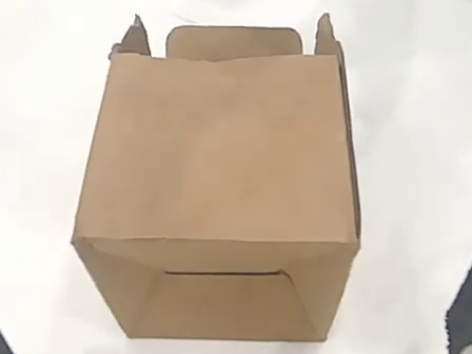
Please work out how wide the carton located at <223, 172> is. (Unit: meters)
0.077
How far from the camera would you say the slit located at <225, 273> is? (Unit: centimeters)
15.1
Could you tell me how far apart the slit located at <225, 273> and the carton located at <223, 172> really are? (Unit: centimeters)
3.1
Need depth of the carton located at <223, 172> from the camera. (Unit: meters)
0.142
